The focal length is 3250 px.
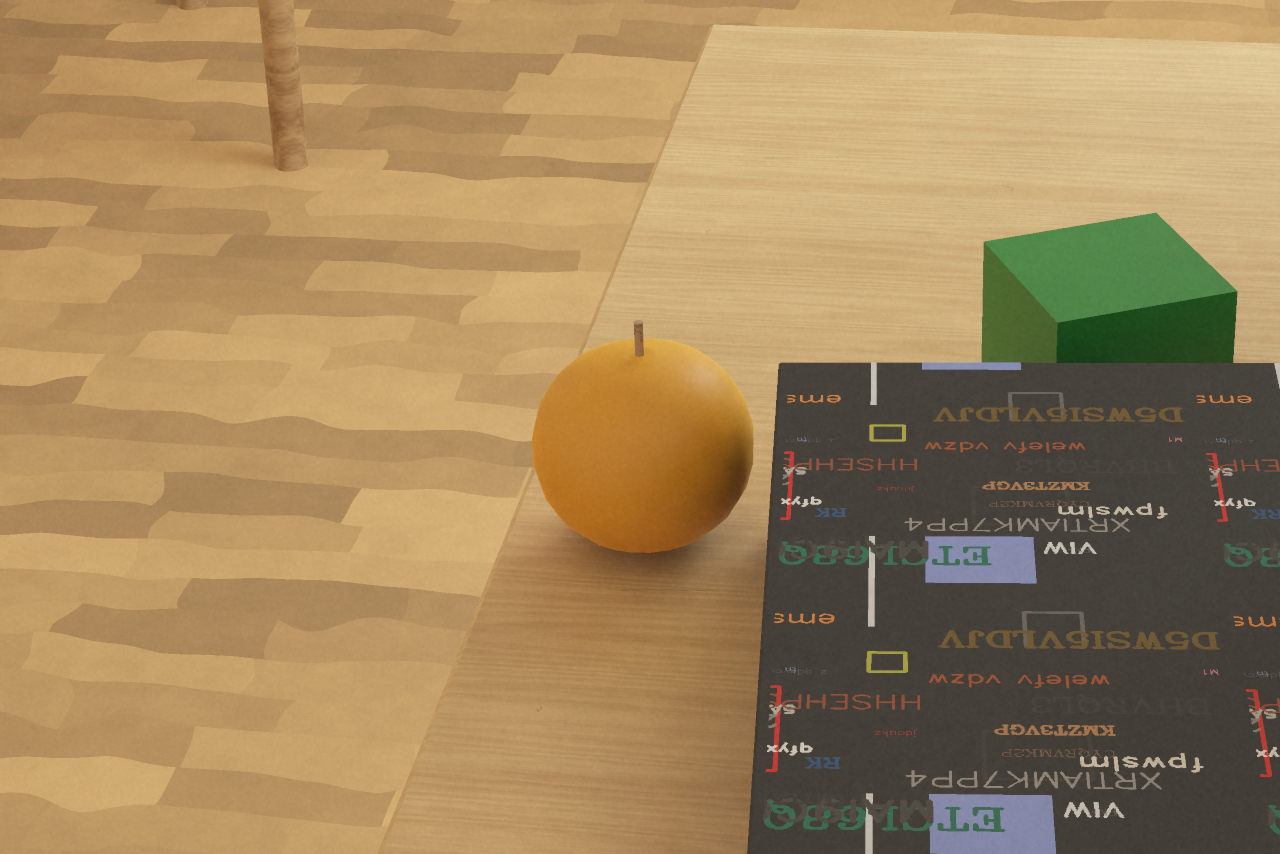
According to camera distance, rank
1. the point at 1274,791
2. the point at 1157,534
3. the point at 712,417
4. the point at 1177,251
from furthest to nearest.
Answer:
the point at 1177,251, the point at 712,417, the point at 1157,534, the point at 1274,791

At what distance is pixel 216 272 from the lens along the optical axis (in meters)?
2.491

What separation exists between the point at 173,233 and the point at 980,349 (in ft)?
5.288

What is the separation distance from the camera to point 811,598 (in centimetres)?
79.5

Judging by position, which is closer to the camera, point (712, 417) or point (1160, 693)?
point (1160, 693)

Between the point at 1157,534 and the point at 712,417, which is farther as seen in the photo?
the point at 712,417

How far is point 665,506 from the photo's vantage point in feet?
2.919

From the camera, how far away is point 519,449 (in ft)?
7.334

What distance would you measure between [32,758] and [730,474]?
3.674ft

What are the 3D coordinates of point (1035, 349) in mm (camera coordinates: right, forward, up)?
(114, 934, 22)

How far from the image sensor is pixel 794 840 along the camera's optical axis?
27.94 inches

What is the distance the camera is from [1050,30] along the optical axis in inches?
112.19

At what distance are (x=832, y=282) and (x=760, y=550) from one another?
0.553 feet

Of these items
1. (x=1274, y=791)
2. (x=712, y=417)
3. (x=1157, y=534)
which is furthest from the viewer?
(x=712, y=417)

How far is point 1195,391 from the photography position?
879 millimetres

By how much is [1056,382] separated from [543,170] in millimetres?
1768

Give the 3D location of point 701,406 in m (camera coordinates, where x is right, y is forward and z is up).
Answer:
(0.017, 0.891, 0.006)

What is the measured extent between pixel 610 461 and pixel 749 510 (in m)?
0.067

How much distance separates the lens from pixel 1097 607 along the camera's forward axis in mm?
787

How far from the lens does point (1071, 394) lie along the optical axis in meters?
0.880

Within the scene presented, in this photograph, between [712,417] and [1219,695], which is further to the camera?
[712,417]

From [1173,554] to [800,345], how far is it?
0.788 ft

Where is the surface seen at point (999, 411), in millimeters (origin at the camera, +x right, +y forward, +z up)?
(97, 873, 4)
